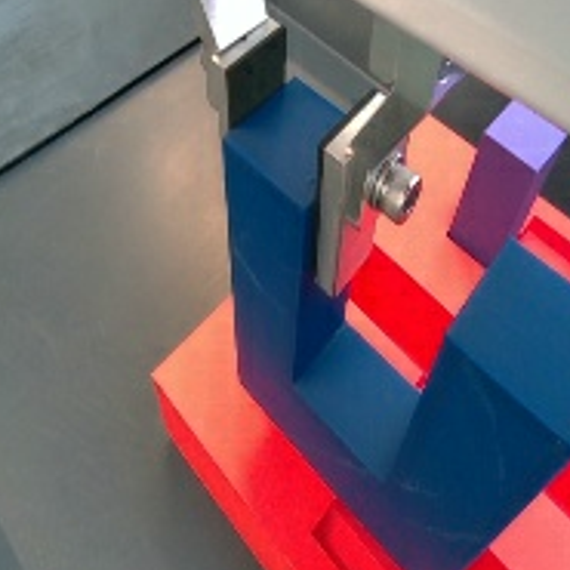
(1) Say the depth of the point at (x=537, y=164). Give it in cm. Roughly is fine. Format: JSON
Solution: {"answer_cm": 23}
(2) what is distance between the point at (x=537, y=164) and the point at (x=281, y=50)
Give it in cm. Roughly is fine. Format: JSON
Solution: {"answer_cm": 15}
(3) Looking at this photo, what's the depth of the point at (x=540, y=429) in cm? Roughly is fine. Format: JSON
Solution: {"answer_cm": 10}
